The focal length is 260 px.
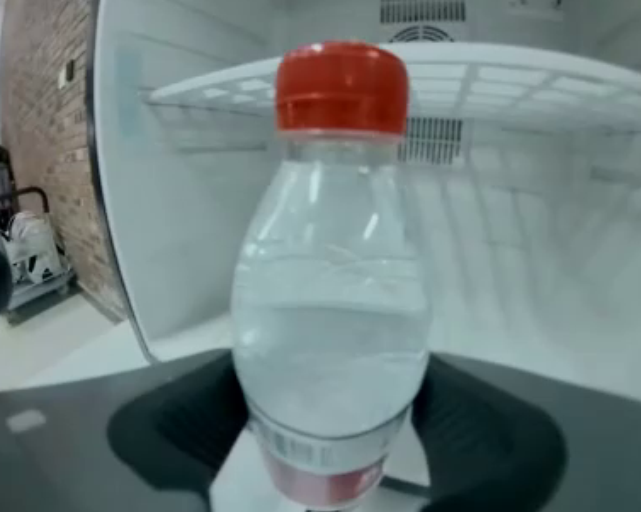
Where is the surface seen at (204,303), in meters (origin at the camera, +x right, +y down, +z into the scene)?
(-0.119, 0.050, 0.251)

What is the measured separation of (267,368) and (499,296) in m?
0.287

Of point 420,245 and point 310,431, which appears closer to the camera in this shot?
point 310,431

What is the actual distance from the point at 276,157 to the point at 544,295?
0.358 metres

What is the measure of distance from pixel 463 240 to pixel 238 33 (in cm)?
32.5

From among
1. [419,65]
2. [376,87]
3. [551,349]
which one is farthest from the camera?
[551,349]

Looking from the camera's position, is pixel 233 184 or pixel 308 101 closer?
pixel 308 101

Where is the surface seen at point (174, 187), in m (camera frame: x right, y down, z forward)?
(-0.126, -0.056, 0.197)

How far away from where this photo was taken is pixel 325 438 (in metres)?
0.065

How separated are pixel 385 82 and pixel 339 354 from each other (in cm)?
6.3

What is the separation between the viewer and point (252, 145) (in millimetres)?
267

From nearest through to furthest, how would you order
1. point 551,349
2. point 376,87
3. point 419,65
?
point 376,87
point 419,65
point 551,349

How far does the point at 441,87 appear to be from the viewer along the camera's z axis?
0.383 ft

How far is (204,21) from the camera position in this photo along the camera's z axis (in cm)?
16.4

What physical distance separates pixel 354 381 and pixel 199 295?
0.225m

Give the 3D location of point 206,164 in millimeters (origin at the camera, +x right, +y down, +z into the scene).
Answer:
(-108, -85, 220)

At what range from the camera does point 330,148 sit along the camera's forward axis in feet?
0.180

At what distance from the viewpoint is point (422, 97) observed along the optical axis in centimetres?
14.8

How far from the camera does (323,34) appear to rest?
0.229 metres

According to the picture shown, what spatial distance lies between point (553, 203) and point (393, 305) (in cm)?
26.4

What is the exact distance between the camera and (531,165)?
19.7 centimetres

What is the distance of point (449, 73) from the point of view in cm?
9.3

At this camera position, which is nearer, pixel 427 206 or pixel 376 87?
pixel 376 87
